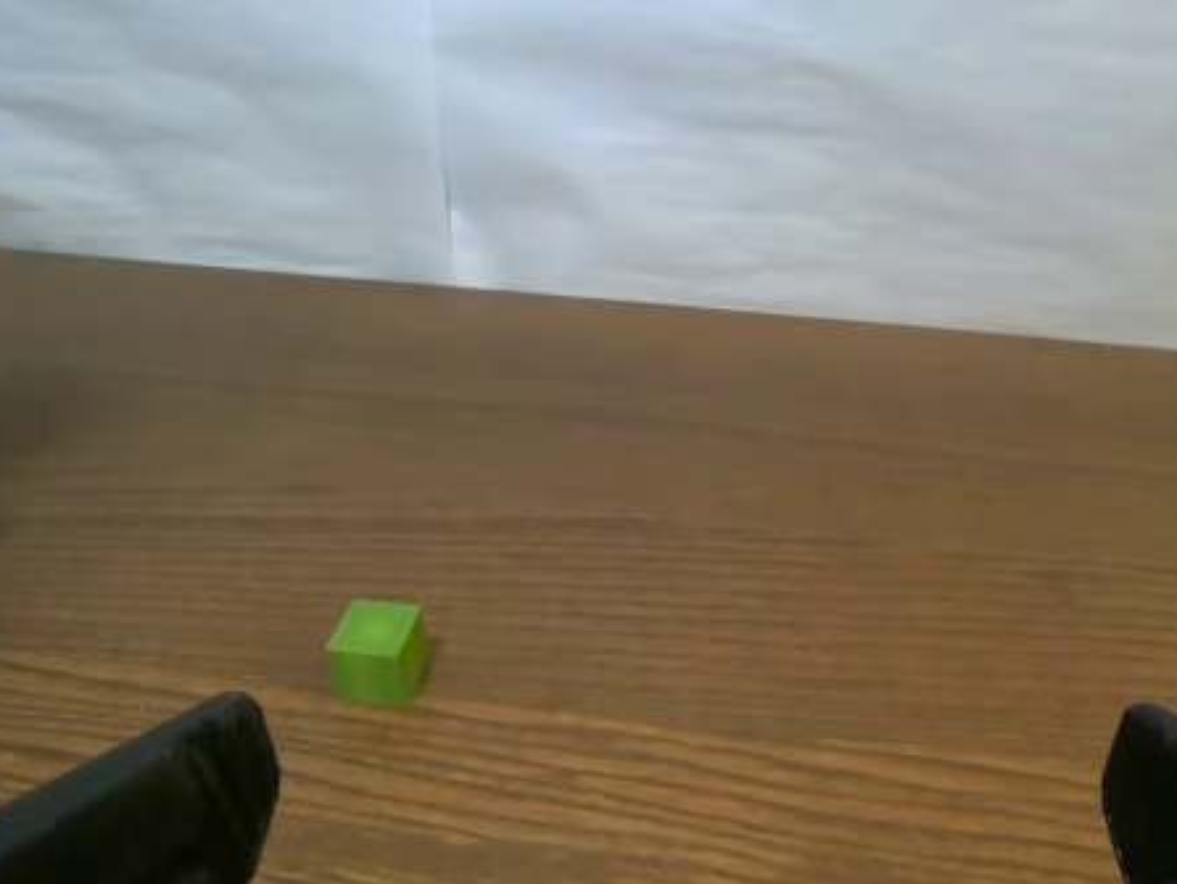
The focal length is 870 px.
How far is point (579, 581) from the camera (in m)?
0.377
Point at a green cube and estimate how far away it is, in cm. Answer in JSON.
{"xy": [381, 645], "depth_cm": 31.0}
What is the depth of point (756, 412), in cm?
50.9
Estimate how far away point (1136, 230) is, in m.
0.575
